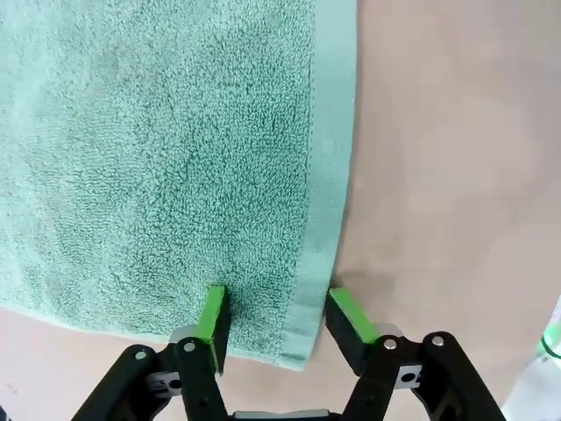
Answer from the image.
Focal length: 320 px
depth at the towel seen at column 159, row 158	0.131 m
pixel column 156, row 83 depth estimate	0.121 m
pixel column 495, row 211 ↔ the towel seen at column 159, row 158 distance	0.157 m
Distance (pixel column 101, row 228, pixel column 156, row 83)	0.078 m
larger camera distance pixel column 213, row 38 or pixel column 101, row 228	pixel column 101, row 228
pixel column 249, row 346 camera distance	0.160 m
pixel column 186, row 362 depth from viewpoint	0.091 m
